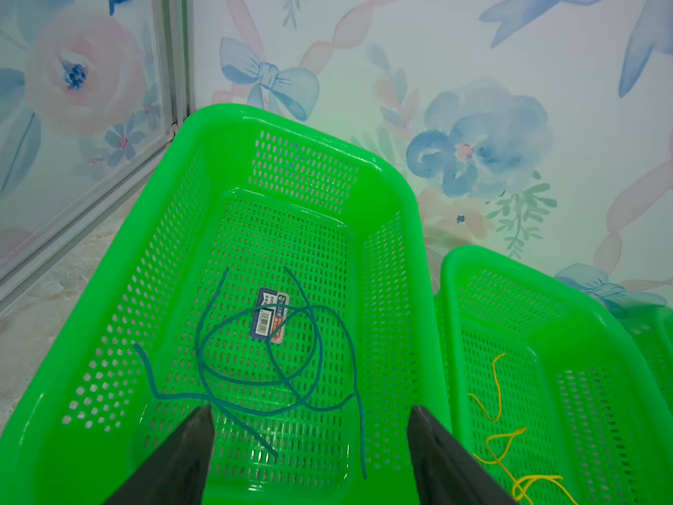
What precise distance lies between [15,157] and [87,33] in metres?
0.133

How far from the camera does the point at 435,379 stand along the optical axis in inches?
9.00

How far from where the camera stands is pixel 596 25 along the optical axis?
0.274 metres

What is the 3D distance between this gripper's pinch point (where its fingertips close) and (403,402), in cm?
17.1

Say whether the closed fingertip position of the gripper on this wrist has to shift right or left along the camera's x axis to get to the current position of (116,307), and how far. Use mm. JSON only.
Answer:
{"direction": "left", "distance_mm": 142}

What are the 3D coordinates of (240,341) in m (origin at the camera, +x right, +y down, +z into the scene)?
(-0.098, 0.084, 0.275)

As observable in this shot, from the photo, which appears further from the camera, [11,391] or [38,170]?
[38,170]

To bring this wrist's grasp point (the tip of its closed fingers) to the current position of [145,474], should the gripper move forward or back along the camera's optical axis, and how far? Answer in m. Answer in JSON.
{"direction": "back", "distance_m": 0.034}

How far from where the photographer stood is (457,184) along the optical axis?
40.8cm

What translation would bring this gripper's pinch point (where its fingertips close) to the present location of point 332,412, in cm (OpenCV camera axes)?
(0.3, 9.5, 18.2)

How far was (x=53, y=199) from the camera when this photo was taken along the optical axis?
0.294 metres

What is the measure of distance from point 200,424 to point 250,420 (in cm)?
19.3

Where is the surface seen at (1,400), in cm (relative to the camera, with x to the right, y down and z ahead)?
(-25.4, 10.5, 19.0)

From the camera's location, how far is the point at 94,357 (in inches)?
6.40

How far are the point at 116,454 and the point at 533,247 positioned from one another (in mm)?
534

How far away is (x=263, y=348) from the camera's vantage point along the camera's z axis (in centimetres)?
28.1

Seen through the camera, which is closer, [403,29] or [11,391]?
[11,391]

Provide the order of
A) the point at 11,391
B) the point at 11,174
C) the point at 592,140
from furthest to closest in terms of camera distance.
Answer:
the point at 592,140, the point at 11,174, the point at 11,391

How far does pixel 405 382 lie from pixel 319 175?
248 millimetres

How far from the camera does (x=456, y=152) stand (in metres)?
0.379

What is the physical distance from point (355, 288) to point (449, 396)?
0.522 feet

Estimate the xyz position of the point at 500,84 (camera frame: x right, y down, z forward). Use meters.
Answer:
(0.172, -0.167, 0.321)

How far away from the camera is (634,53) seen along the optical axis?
0.922 ft

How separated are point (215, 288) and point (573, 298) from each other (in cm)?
42.5

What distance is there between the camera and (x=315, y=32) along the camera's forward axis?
328 millimetres

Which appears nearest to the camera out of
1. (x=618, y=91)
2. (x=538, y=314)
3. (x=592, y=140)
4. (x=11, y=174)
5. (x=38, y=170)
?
(x=11, y=174)
